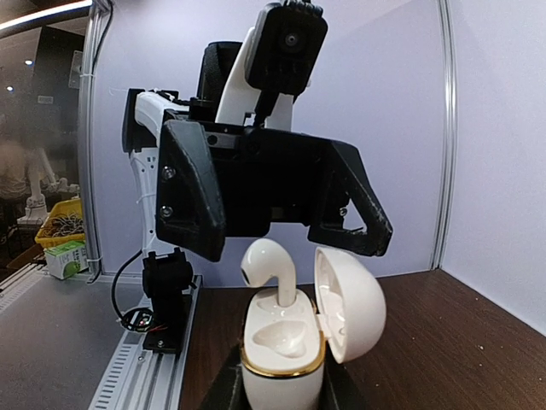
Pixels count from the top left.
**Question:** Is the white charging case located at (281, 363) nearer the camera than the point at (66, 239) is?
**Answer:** Yep

